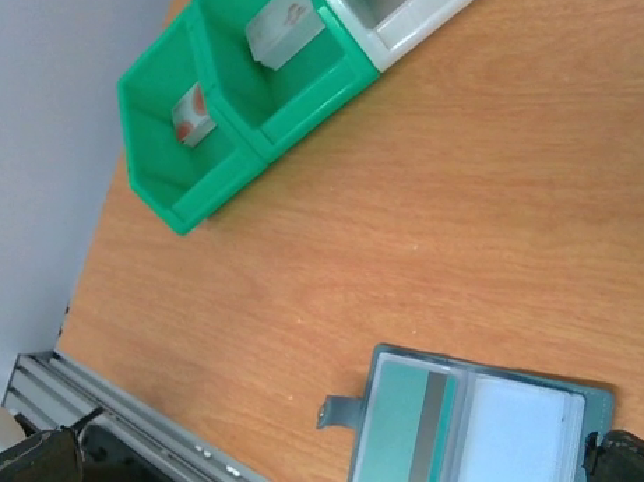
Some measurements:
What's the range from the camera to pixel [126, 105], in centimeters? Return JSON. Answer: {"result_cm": 55.9}
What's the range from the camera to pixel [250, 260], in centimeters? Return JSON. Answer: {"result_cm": 49.7}
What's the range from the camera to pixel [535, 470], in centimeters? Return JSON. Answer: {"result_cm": 29.5}
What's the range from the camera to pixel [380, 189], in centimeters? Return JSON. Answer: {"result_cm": 42.8}
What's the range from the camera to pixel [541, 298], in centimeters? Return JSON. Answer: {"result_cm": 32.9}
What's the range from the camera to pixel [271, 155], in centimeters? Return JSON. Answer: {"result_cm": 46.9}
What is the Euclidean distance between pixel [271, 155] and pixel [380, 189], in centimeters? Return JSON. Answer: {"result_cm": 10.2}
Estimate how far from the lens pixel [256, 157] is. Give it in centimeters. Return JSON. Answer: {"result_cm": 47.0}
